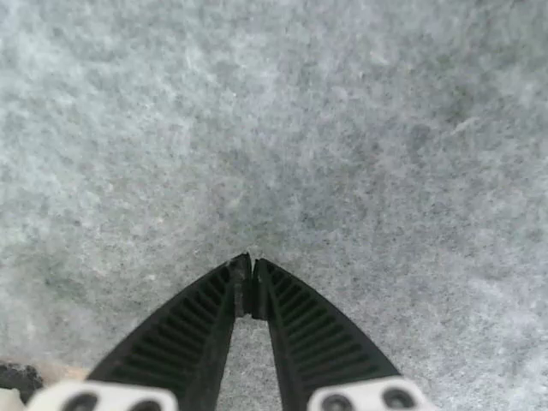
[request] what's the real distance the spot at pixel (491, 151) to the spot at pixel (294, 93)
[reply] ~63 millimeters
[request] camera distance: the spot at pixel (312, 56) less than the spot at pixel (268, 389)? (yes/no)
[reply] yes
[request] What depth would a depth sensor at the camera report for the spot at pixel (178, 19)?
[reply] ~101 millimeters
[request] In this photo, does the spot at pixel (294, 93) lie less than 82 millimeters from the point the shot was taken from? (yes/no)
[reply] no
